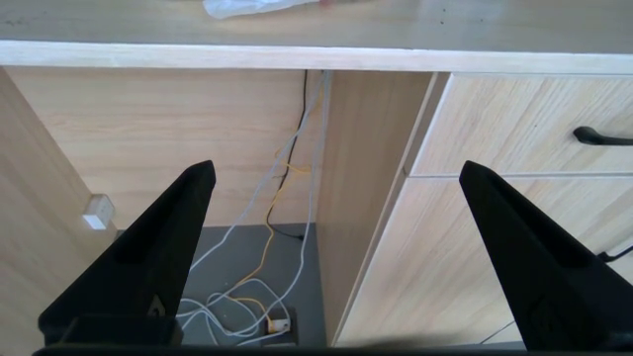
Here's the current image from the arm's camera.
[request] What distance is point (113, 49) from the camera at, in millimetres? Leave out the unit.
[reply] 242
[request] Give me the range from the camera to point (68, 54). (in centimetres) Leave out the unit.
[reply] 24.1
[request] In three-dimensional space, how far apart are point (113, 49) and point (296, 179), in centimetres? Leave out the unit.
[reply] 81.7
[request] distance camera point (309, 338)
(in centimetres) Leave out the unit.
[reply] 101.9
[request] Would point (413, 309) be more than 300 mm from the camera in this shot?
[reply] yes
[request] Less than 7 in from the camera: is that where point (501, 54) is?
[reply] no
